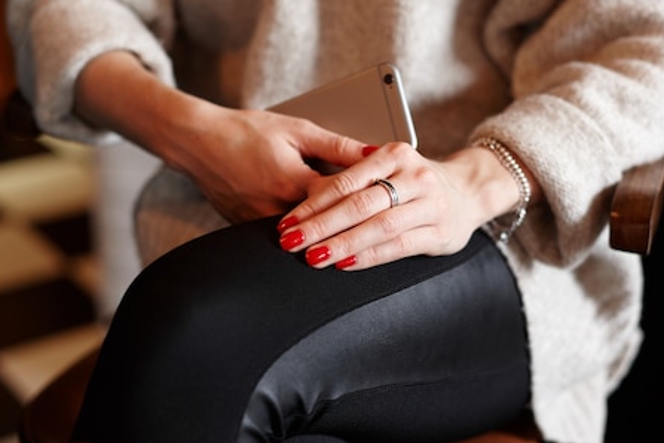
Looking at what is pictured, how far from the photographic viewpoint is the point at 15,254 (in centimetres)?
239

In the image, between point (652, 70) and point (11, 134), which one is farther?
point (11, 134)

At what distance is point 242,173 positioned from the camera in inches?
33.8

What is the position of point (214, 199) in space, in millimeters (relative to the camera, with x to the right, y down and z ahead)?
(-96, -18, 909)

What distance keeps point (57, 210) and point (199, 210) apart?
1653mm

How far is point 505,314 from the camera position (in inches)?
34.7

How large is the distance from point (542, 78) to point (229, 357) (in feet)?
1.35

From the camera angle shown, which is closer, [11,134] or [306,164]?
[306,164]

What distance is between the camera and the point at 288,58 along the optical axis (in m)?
1.01

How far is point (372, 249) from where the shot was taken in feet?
2.53

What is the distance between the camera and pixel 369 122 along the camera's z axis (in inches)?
35.3

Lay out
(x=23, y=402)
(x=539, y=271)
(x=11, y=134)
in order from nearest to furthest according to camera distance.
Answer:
(x=539, y=271) → (x=11, y=134) → (x=23, y=402)

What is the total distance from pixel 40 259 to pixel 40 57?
56.1 inches

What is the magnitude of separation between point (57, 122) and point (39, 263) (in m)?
1.38

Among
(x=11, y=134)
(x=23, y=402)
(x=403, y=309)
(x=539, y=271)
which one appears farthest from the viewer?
(x=23, y=402)

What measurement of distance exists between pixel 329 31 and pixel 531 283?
30 cm

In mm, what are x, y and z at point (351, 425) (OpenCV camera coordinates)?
(14, 147, 805)

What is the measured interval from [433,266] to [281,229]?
4.7 inches

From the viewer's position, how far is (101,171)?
170 cm

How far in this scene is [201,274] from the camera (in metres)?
0.71

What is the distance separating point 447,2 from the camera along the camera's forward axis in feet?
3.23

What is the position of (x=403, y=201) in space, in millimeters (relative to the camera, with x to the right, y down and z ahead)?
(50, -14, 785)

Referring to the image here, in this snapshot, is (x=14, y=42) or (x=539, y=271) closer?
(x=539, y=271)
